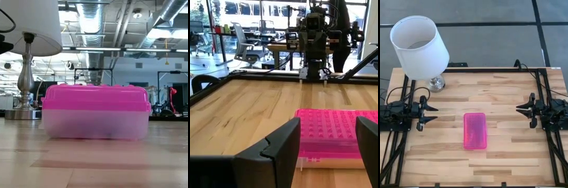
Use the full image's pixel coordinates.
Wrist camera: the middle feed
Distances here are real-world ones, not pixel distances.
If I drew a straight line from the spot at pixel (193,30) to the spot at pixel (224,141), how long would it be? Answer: Approximately 201.8 in.
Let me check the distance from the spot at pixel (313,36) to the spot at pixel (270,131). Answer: Approximately 13.1 in.
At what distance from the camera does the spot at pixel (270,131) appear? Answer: Approximately 16.2 in.
